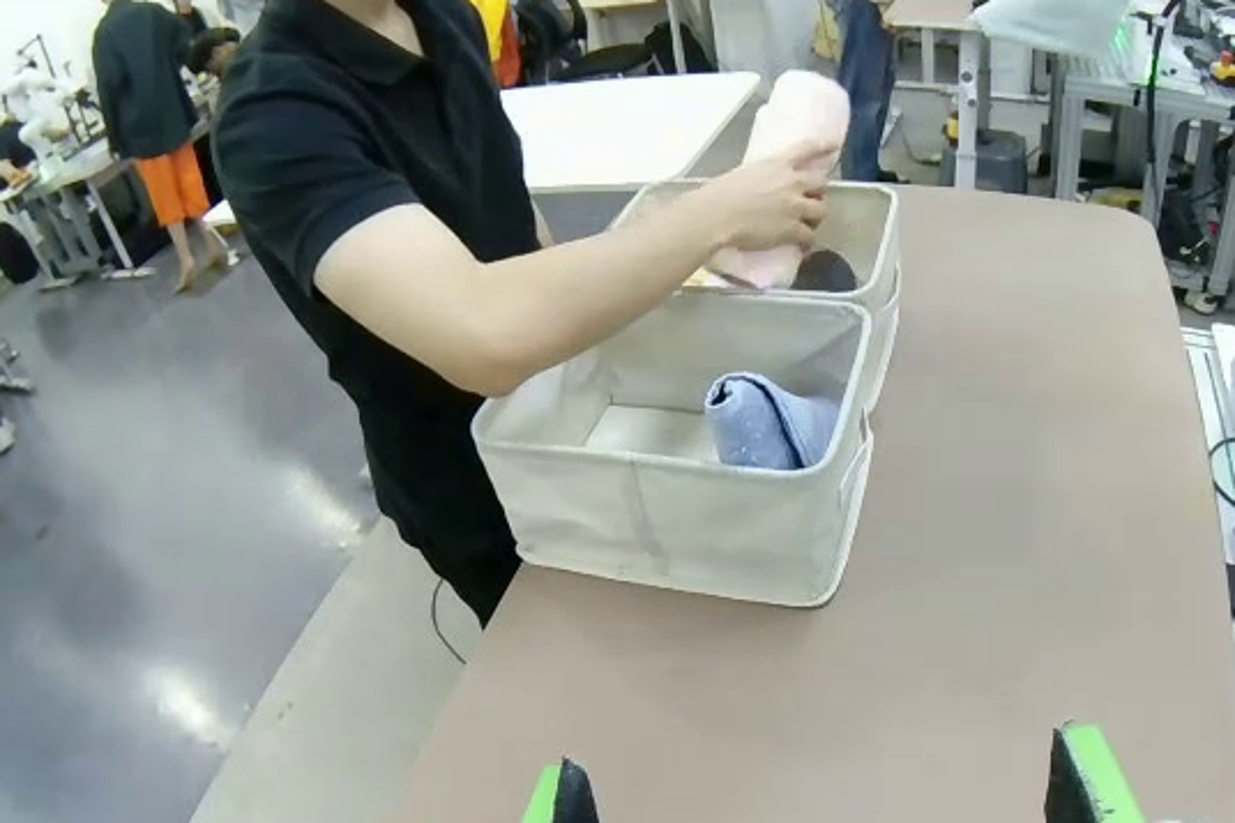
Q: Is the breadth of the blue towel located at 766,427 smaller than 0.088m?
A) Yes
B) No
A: A)
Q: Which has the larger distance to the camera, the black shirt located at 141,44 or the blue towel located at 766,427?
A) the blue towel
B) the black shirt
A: B)
